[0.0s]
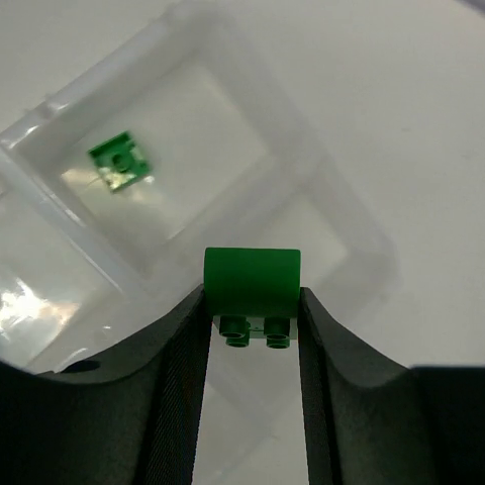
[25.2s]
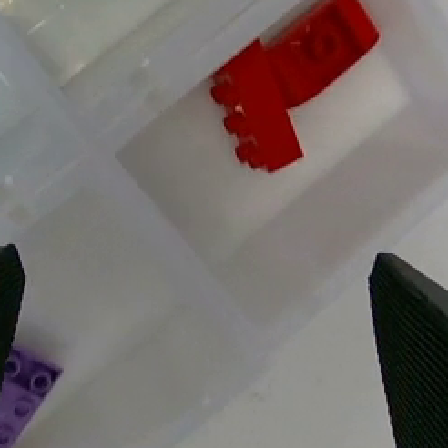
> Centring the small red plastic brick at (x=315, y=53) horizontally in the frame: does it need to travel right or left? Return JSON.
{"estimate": "left"}
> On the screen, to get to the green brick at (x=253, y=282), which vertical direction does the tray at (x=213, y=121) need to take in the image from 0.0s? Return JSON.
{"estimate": "down"}
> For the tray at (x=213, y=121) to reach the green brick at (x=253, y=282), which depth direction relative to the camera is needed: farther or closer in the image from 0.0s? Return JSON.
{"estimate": "closer"}
